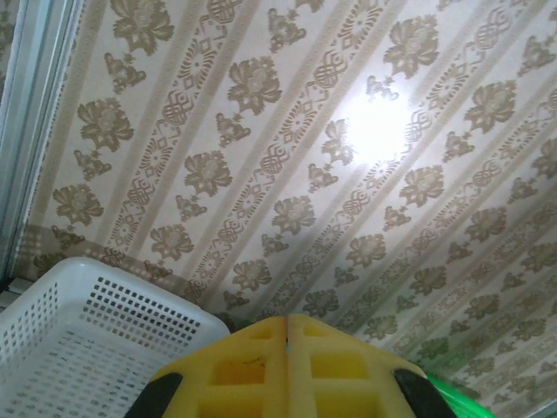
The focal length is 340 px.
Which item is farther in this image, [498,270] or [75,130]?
[498,270]

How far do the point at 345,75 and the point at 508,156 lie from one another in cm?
27.1

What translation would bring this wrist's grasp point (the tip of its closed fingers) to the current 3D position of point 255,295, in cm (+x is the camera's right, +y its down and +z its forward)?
(-4.7, 11.6, 49.9)

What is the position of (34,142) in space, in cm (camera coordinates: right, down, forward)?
(-30.6, -8.3, 41.6)

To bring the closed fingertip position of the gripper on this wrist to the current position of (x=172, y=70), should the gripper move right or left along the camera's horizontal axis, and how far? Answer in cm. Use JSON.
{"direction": "left", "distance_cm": 13.1}

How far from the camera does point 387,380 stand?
6.0 cm

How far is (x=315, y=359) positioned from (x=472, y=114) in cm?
47.5

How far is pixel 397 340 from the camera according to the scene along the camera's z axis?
0.674 meters

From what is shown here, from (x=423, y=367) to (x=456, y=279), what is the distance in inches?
9.95

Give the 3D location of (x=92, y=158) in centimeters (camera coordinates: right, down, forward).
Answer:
(-25.2, -6.9, 44.9)

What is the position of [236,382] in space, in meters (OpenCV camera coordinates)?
(-0.010, 0.039, 0.075)

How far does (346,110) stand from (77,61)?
0.326m

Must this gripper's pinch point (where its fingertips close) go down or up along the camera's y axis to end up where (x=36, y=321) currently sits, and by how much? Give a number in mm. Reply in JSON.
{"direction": "down", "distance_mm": 108}

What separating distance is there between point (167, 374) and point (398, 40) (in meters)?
0.435

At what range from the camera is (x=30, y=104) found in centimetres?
38.2

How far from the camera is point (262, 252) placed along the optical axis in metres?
0.547

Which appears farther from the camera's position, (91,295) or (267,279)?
(267,279)

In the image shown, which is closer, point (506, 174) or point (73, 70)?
point (73, 70)

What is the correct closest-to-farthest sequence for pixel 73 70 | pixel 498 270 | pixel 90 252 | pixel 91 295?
pixel 73 70
pixel 91 295
pixel 90 252
pixel 498 270

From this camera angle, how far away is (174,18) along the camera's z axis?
0.372 metres

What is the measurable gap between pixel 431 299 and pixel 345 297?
161 mm

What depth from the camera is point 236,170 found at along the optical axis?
471 mm

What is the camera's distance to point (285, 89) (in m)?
0.419

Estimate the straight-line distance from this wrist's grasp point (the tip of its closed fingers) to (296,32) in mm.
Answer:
378

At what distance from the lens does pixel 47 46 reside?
35.7 centimetres

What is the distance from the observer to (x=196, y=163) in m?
0.463

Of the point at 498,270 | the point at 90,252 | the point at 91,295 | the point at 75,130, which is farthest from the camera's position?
the point at 498,270
